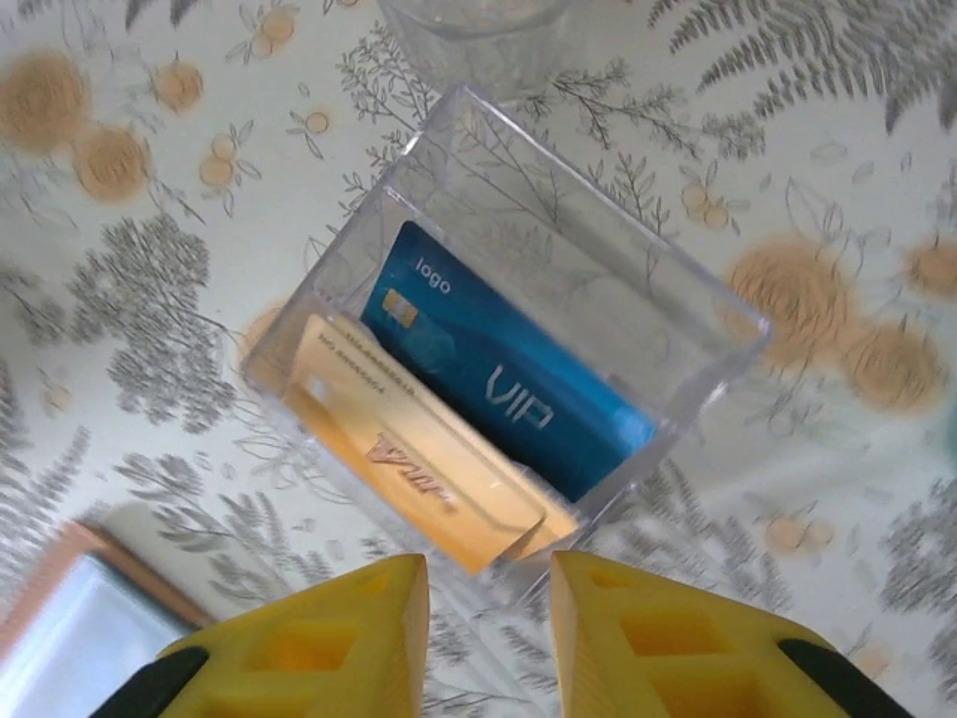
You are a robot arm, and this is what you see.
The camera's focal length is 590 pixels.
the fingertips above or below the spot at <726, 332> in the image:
below
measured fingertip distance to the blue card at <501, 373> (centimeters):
7.5
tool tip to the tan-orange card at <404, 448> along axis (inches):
3.0
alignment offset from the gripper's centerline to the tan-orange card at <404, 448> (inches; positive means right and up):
-0.9, -1.0
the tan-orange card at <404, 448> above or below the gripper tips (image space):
above
